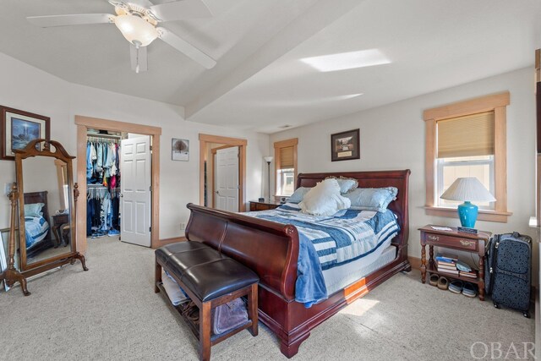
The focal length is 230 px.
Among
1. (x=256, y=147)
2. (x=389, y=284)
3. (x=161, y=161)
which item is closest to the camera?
(x=389, y=284)

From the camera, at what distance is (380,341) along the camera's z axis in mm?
1661

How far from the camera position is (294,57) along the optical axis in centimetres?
205

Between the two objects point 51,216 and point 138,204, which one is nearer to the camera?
point 51,216

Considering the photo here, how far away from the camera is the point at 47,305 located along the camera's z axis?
211 centimetres

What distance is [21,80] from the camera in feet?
8.91

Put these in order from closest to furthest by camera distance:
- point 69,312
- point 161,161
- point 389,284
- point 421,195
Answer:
point 69,312
point 389,284
point 421,195
point 161,161

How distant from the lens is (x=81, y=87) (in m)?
3.35

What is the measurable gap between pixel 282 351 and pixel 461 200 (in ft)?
7.18

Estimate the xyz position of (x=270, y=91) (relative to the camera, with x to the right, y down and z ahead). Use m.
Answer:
(0.01, -1.09, 2.85)

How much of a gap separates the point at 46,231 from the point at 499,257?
4.74 metres

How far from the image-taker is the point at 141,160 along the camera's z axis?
4102 millimetres

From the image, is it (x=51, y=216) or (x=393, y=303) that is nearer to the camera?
(x=393, y=303)

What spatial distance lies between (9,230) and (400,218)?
14.7ft

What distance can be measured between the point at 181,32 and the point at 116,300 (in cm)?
259

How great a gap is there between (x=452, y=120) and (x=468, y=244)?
1.48m

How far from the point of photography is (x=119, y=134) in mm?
5082

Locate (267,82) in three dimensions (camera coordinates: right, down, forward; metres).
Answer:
(-0.03, -1.09, 2.58)

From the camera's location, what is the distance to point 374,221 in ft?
8.44

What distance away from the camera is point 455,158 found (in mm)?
2787

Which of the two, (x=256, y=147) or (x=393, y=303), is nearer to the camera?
(x=393, y=303)

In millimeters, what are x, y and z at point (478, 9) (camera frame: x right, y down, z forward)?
(1355, -1111, 1508)

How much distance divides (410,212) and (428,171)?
587mm
